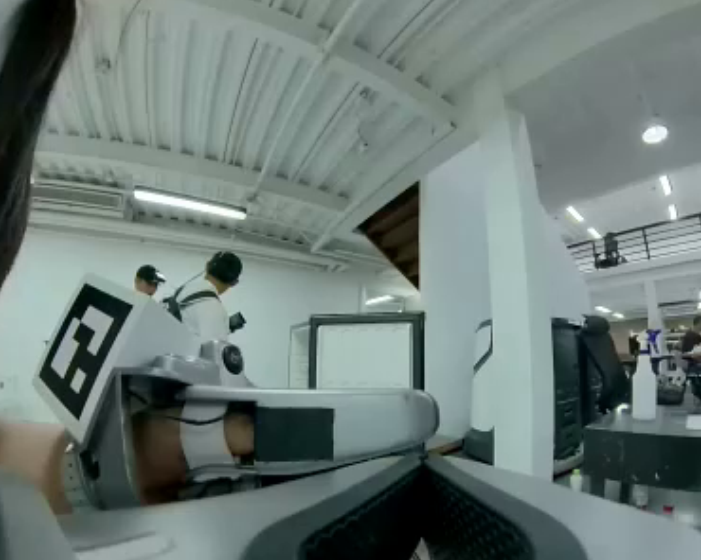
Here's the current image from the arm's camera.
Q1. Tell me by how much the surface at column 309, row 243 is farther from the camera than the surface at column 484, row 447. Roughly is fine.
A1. 307cm

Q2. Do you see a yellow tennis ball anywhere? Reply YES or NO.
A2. NO

